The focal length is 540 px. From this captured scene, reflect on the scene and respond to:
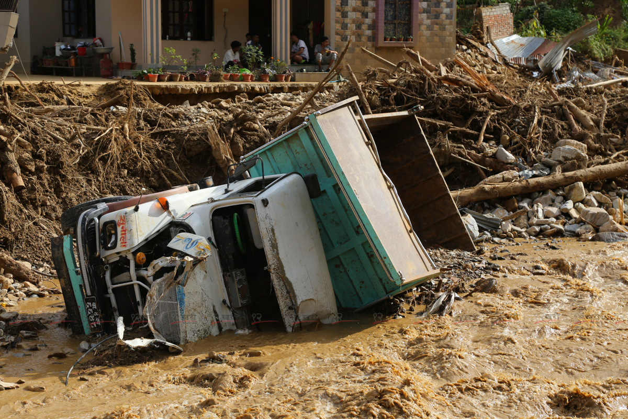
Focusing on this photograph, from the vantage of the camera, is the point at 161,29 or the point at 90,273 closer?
the point at 90,273

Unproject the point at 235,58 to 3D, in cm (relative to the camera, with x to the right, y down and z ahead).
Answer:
(-221, -426, 1520)

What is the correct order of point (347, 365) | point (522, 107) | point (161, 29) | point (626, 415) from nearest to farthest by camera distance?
point (626, 415) < point (347, 365) < point (522, 107) < point (161, 29)

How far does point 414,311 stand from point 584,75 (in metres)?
14.7

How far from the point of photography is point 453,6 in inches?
654

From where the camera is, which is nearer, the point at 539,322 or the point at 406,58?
the point at 539,322

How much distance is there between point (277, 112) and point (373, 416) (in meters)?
8.35

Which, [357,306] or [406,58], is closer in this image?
[357,306]

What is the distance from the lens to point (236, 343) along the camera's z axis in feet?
16.6

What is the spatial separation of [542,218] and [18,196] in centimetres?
878

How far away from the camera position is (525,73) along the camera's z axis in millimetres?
17781

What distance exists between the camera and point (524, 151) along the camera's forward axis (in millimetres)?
11078

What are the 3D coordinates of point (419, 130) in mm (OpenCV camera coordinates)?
(1602, -1196, 8156)

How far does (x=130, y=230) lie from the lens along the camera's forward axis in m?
4.96

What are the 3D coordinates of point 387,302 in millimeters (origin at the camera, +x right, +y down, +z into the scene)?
(831, 1049, 6066)

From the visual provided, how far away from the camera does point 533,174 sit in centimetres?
1024

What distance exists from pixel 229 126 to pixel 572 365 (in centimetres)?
788

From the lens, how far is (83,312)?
5.17m

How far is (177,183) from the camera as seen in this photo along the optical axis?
403 inches

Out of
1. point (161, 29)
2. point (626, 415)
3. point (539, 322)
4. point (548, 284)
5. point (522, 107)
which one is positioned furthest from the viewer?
point (161, 29)

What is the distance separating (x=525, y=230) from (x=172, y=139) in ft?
22.2

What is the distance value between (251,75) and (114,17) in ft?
13.5

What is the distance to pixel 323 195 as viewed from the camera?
581cm
